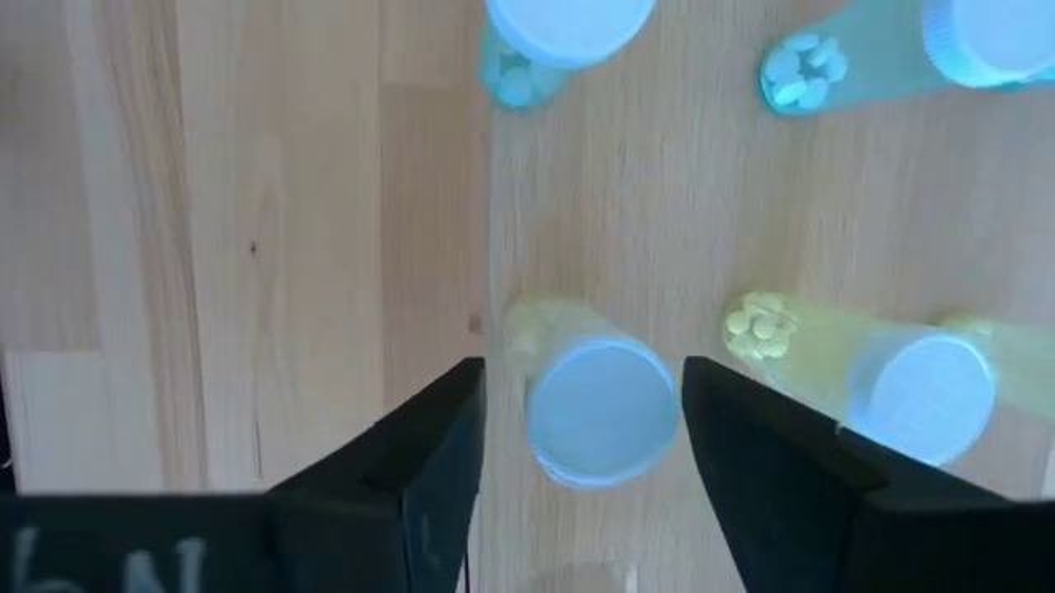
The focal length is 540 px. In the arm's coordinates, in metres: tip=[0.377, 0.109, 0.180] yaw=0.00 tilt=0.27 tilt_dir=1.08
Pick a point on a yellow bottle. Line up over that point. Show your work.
Yellow bottle: at (602, 412)
Spot straight below the gripper: (575, 385)
Offset right in the picture ≈ 0.001 m
Offset up in the picture ≈ 0.001 m
Picture right, in the arm's axes = (cos(yaw), sin(yaw)) = (cos(0.00), sin(0.00)) = (1.000, 0.000)
Picture up, in the arm's axes = (-sin(yaw), cos(yaw)) = (0.000, 1.000)
Move = offset right × picture right + offset up × picture up = 0.001 × (1.000, 0.000) + 0.001 × (0.000, 1.000) = (0.001, 0.001) m
Target = tip + move = (0.377, 0.109) + (0.001, 0.001) = (0.378, 0.110) m
Length of the move = √(0.001² + 0.001²) = 0.001 m
Lined up before the move (within 0.02 m)? 0.001 < 0.02, so yes
